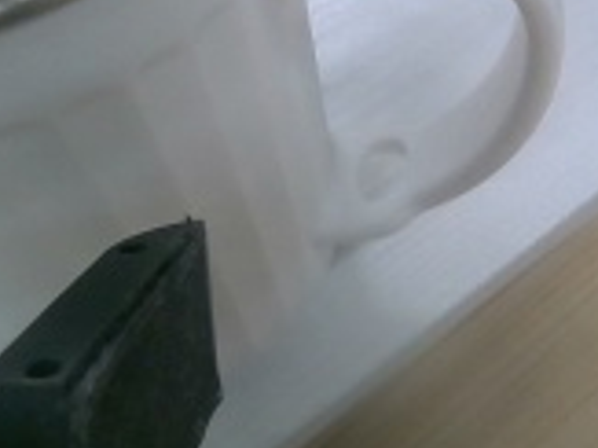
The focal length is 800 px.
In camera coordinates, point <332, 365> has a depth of 0.165m.
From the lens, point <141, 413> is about 0.080m away.
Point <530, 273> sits 0.187m from the camera.
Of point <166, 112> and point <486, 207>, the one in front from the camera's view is point <166, 112>.
